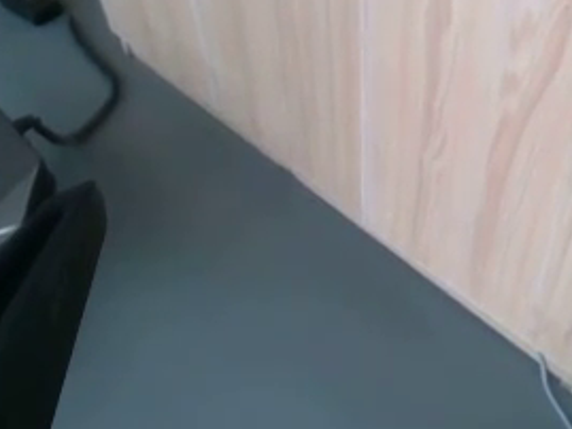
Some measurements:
Please tell me the depth of the spot at pixel [539, 338] as seen from the camera. In inches, please.
40.2 inches
I need to know which is nearer the camera, the spot at pixel [498, 342] or the spot at pixel [377, 41].
the spot at pixel [377, 41]
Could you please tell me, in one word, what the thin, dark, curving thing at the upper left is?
Cable
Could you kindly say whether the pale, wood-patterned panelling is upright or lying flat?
Upright
Check if the grey floor at [264, 364] is closer to camera than the spot at [481, 47]. Reply YES or NO.
NO
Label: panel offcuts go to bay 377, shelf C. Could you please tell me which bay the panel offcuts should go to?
Bay 377
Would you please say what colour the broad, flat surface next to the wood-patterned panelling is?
Bluish grey
What's the 3D distance the grey floor at [264, 364] to the spot at [481, 47]? In inches, please.
23.9 inches
